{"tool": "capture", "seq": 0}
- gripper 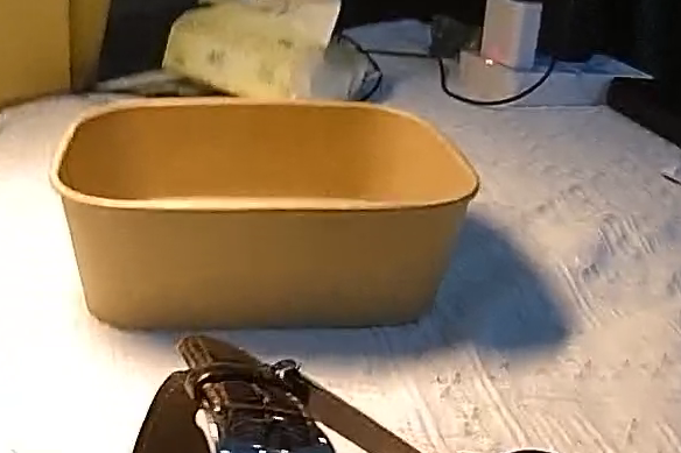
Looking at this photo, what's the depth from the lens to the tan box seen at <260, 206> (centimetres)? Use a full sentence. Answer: The tan box seen at <260, 206> sits 23.9 cm from the camera.
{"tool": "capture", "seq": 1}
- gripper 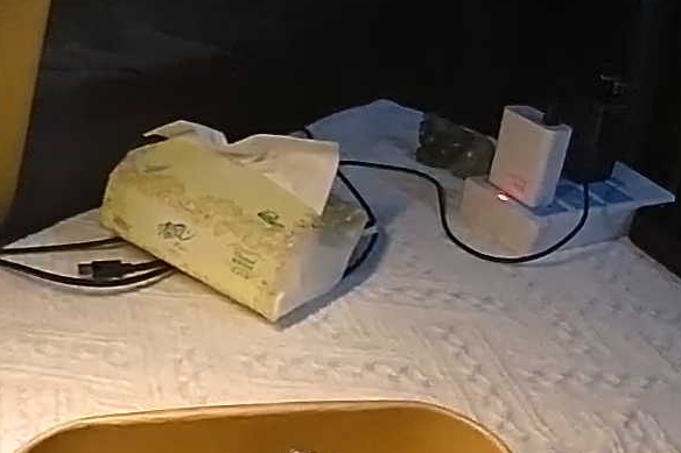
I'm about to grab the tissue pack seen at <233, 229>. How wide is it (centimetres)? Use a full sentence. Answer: The width across the tissue pack seen at <233, 229> works out to 8.7 cm.
